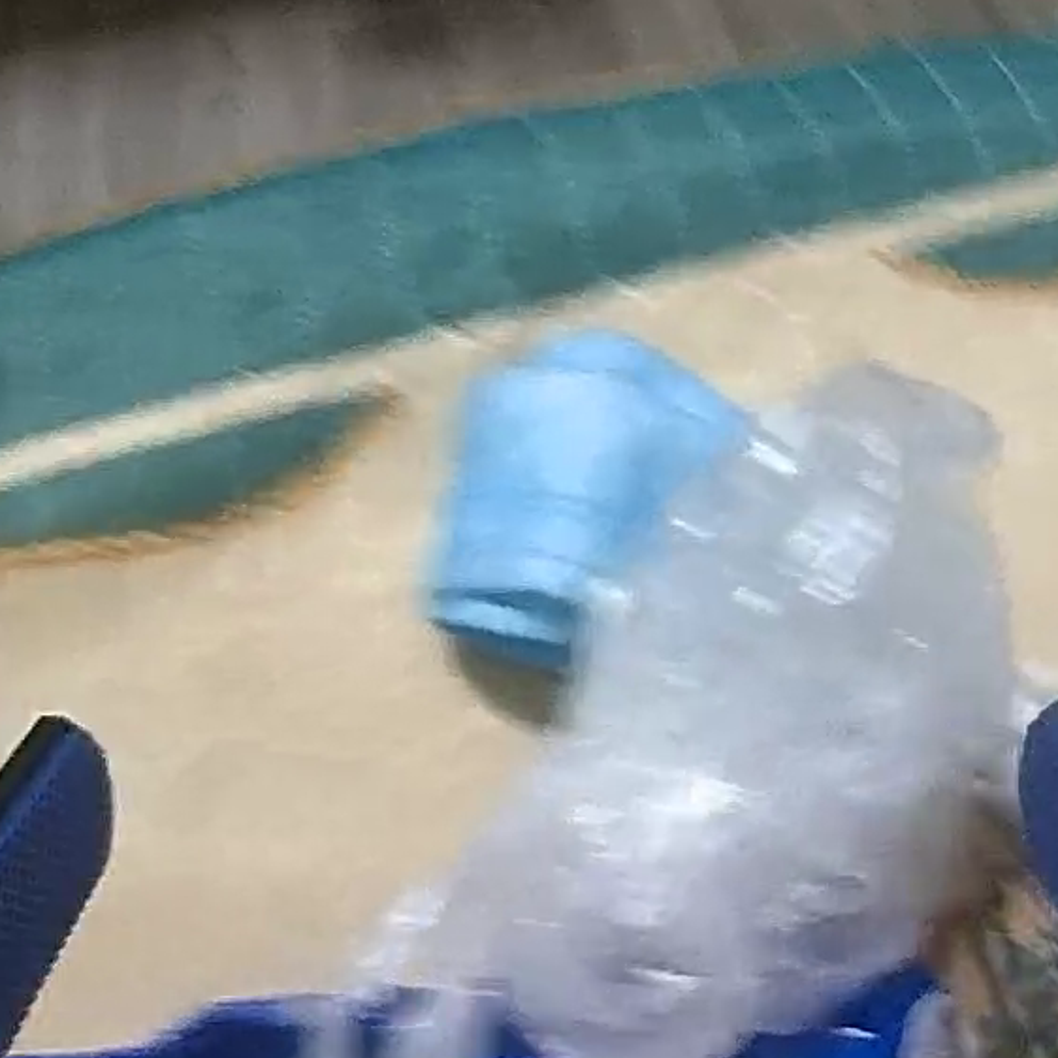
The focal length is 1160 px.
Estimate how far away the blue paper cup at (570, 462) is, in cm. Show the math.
Physical size ≈ 6.0 cm
Endpoints: (446, 639), (652, 346)
Size in pixels = √((652 − 446)² + (639 − 346)²) = 358 px
Distance = focal length × physical size / size in pixels = 1160 × 6.0 / 358 = 19.4 cm
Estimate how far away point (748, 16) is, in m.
0.61
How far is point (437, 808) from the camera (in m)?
0.19
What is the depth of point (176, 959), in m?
0.17
